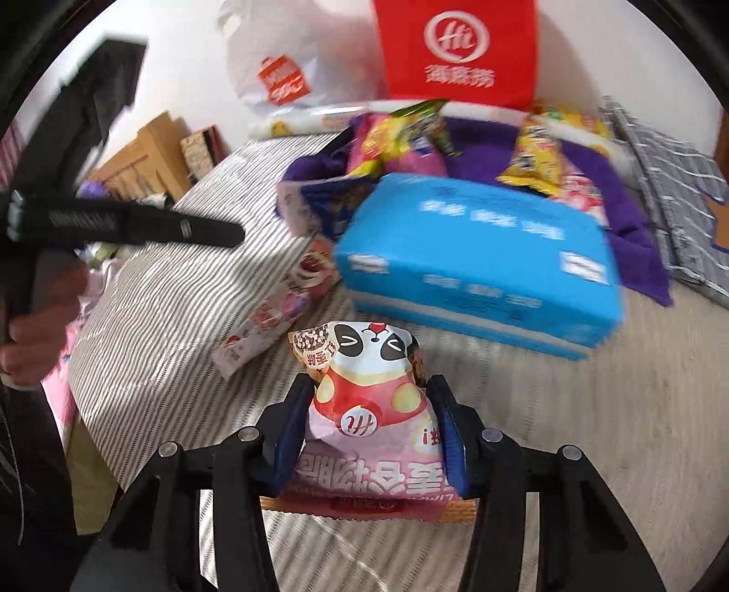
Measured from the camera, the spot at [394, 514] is 0.076 m away.
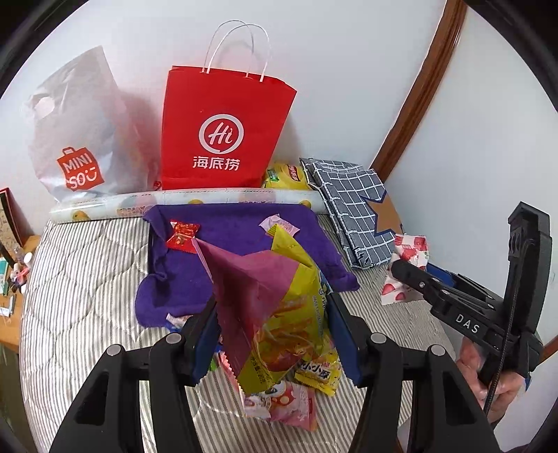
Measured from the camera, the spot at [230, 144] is 0.373 m away.
